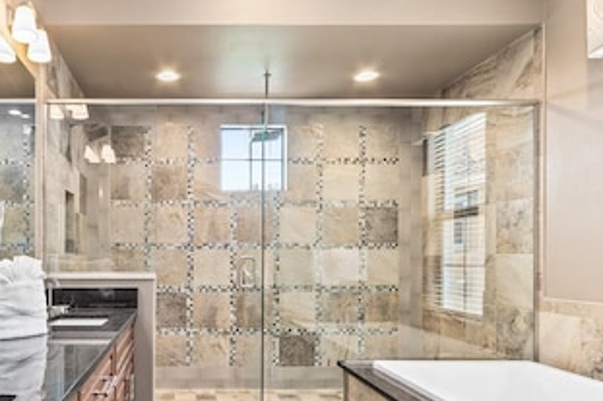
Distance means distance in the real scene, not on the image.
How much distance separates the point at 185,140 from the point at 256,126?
64 cm

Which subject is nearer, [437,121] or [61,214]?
[61,214]

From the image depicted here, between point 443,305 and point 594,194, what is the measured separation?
1.37 meters

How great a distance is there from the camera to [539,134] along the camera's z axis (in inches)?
138

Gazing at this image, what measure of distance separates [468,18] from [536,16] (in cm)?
37

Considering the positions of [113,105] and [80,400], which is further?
[113,105]

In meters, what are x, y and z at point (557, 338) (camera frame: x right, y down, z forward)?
(1.34, 0.75, 3.17)

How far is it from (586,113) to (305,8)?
1.55m

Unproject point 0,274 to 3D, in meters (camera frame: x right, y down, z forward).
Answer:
(-1.07, 0.26, 1.85)

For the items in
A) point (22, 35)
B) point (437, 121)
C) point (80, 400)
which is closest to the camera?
point (80, 400)

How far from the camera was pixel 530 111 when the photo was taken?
356cm

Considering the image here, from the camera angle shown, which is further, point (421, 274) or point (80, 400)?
point (421, 274)

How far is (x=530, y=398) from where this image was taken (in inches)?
115

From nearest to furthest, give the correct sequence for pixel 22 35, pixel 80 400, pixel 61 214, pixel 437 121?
pixel 80 400
pixel 22 35
pixel 61 214
pixel 437 121

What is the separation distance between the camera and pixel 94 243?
13.0 ft

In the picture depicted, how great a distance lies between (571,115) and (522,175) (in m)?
0.45

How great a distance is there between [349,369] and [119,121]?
2.30m

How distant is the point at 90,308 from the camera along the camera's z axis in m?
2.99

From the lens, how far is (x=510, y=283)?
140 inches

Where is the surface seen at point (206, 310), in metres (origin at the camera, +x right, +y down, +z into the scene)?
(-0.82, 0.94, 4.63)

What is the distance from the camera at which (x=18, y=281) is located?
6.21ft

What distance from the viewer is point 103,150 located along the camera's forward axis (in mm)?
4098

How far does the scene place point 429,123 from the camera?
421 centimetres
